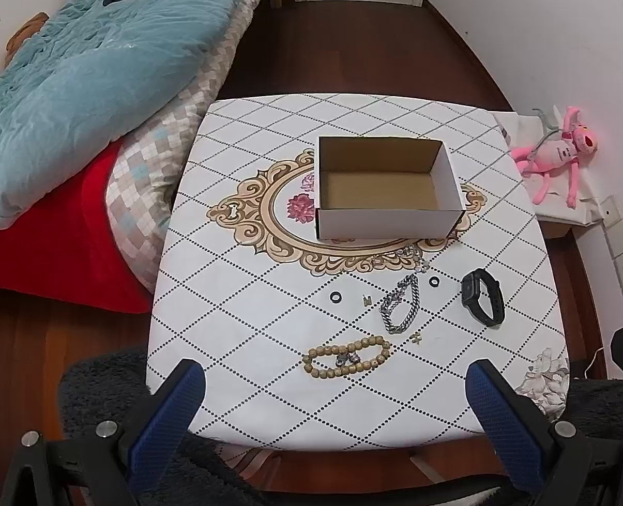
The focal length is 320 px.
[request] i need the depth for the spot at pixel (261, 112)
In m, please.
[reply] Roughly 0.535 m from the viewpoint.
[request] Of the spot at pixel (186, 31) and the spot at pixel (339, 1), which sits deeper in the scene?
[reply] The spot at pixel (339, 1), it's more distant.
[request] For the spot at pixel (427, 373) and the spot at pixel (338, 112), whose distance to the camera is larger?
[reply] The spot at pixel (338, 112), I'd say.
